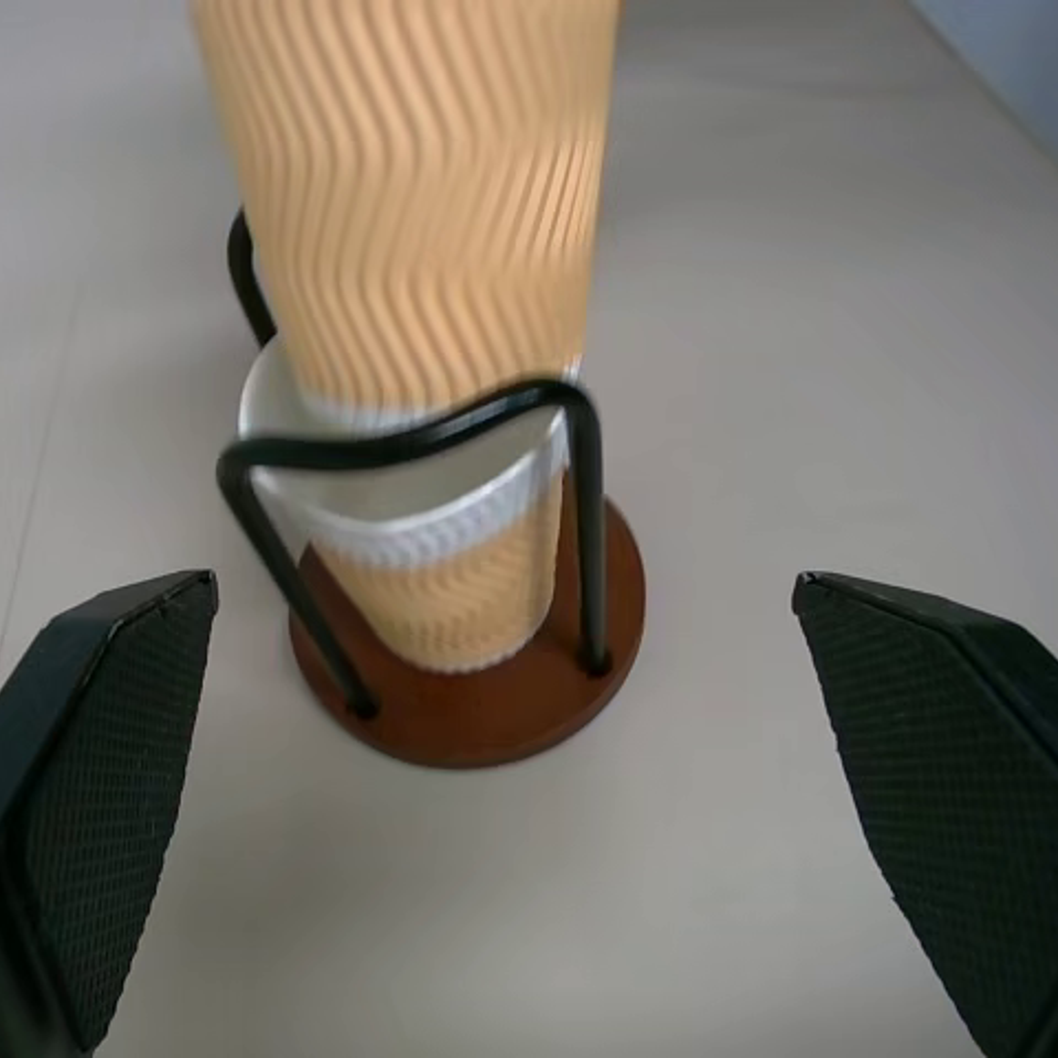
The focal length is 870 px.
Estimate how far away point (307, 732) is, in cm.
24.6
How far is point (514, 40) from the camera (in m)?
0.108
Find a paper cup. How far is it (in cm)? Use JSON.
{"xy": [417, 142], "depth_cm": 11.3}
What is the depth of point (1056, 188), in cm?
31.3
